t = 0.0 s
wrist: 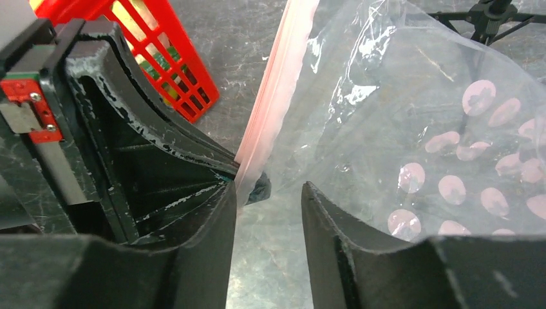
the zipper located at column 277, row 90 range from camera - 14 cm
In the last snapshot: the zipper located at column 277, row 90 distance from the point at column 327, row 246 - 9 cm
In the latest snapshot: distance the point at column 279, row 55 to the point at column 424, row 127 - 26 cm
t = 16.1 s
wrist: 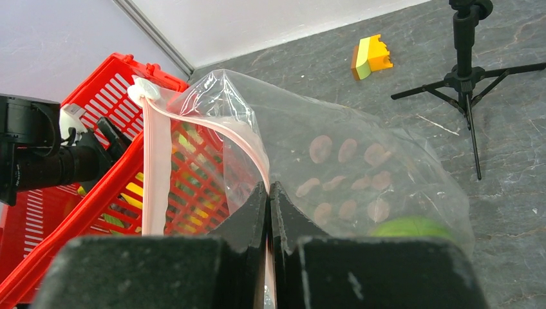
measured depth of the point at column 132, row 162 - 30 cm
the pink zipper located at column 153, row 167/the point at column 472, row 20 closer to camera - the pink zipper located at column 153, row 167
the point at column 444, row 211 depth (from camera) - 32 cm
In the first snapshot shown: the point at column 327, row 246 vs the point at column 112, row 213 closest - the point at column 327, row 246
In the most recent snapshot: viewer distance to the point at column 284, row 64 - 69 cm
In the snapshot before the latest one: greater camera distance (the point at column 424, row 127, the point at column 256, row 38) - the point at column 256, row 38
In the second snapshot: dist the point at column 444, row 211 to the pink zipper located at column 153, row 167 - 32 cm
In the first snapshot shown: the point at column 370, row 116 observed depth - 35 cm
